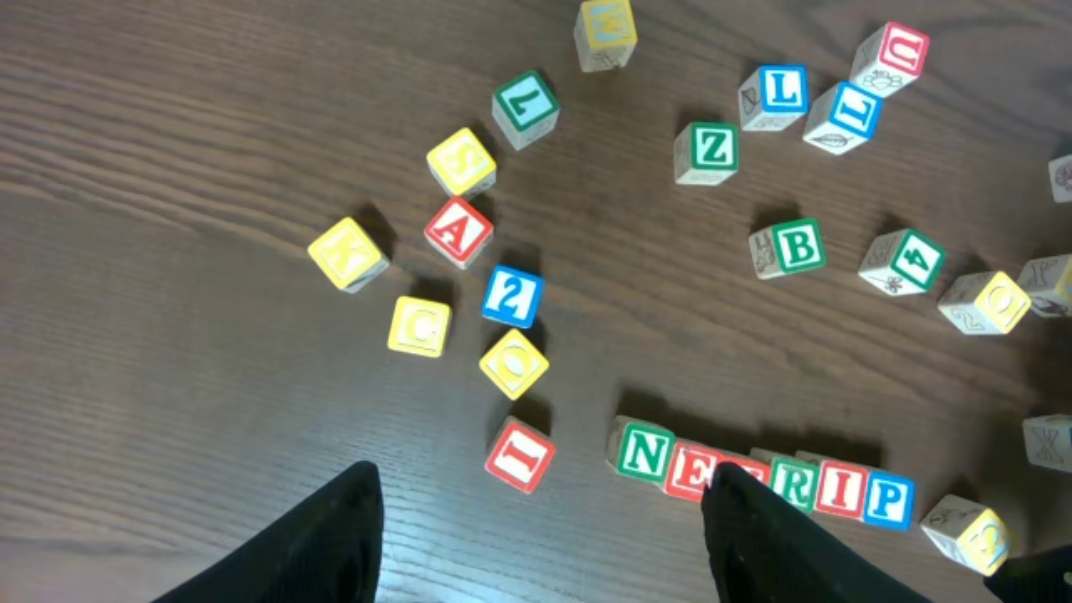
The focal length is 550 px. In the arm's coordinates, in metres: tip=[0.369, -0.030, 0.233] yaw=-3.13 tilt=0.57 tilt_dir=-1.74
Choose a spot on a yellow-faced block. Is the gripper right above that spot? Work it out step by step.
Yellow-faced block: at (515, 365)
Going straight down, the gripper lands at: (491, 397)
Gap right in the image ≈ 0.011 m
Gap up in the image ≈ 0.019 m
Image right, in the arm's axes = (cos(yaw), sin(yaw)) = (cos(-3.13), sin(-3.13)) = (-1.000, -0.012)
Image up, in the arm's axes = (-sin(yaw), cos(yaw)) = (0.012, -1.000)
Move = gap right × image right + gap up × image up = 0.011 × (-1.000, -0.012) + 0.019 × (0.012, -1.000) = (-0.011, -0.019) m
Target = tip + move = (0.369, -0.030) + (-0.011, -0.019) = (0.358, -0.049) m
Length of the move = √((-0.011)² + (-0.019)²) = 0.022 m
Lined up (within 0.02 m)? 0.022 ≥ 0.02, so no
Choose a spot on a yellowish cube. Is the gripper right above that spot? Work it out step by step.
Yellowish cube: at (347, 257)
Going straight down, the gripper lands at: (491, 397)
Gap right in the image ≈ -0.083 m
Gap up in the image ≈ 0.078 m
Image right, in the arm's axes = (cos(yaw), sin(yaw)) = (cos(-3.13), sin(-3.13)) = (-1.000, -0.012)
Image up, in the arm's axes = (-sin(yaw), cos(yaw)) = (0.012, -1.000)
Move = gap right × image right + gap up × image up = -0.083 × (-1.000, -0.012) + 0.078 × (0.012, -1.000) = (0.084, -0.077) m
Target = tip + move = (0.369, -0.030) + (0.084, -0.077) = (0.453, -0.107) m
Length of the move = √(0.084² + (-0.077)²) = 0.114 m
Lined up (within 0.02 m)? 0.114 ≥ 0.02, so no
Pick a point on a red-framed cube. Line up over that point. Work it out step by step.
Red-framed cube: at (459, 231)
Going straight down, the gripper lands at: (491, 397)
Gap right in the image ≈ -0.022 m
Gap up in the image ≈ 0.094 m
Image right, in the arm's axes = (cos(yaw), sin(yaw)) = (cos(-3.13), sin(-3.13)) = (-1.000, -0.012)
Image up, in the arm's axes = (-sin(yaw), cos(yaw)) = (0.012, -1.000)
Move = gap right × image right + gap up × image up = -0.022 × (-1.000, -0.012) + 0.094 × (0.012, -1.000) = (0.023, -0.094) m
Target = tip + move = (0.369, -0.030) + (0.023, -0.094) = (0.392, -0.124) m
Length of the move = √(0.023² + (-0.094)²) = 0.097 m
Lined up already (within 0.02 m)? 0.097 ≥ 0.02, so no
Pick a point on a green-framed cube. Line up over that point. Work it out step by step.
Green-framed cube: at (523, 101)
Going straight down, the gripper lands at: (491, 397)
Gap right in the image ≈ 0.013 m
Gap up in the image ≈ 0.173 m
Image right, in the arm's axes = (cos(yaw), sin(yaw)) = (cos(-3.13), sin(-3.13)) = (-1.000, -0.012)
Image up, in the arm's axes = (-sin(yaw), cos(yaw)) = (0.012, -1.000)
Move = gap right × image right + gap up × image up = 0.013 × (-1.000, -0.012) + 0.173 × (0.012, -1.000) = (-0.011, -0.173) m
Target = tip + move = (0.369, -0.030) + (-0.011, -0.173) = (0.358, -0.203) m
Length of the move = √((-0.011)² + (-0.173)²) = 0.173 m
Lined up already (within 0.02 m)? 0.173 ≥ 0.02, so no
